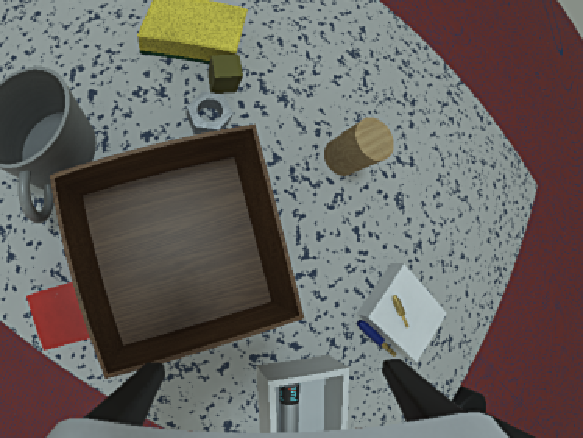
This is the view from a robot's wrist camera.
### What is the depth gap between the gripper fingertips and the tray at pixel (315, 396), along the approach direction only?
About 19.4 centimetres.

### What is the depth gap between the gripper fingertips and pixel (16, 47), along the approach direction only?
About 18.1 centimetres.

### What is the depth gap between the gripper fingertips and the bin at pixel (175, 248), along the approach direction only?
About 18.7 centimetres.

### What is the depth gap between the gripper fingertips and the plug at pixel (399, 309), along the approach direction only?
About 20.6 centimetres.

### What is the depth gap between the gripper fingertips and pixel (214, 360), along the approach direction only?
About 17.8 centimetres.

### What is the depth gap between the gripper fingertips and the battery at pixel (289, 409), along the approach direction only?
About 16.5 centimetres.

